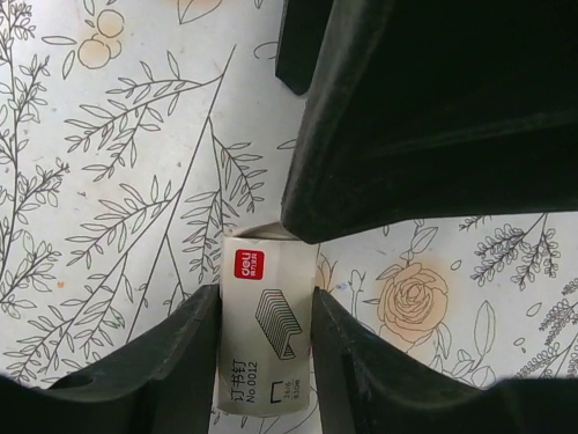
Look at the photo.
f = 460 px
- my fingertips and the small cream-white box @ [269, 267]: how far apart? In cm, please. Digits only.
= 2.0
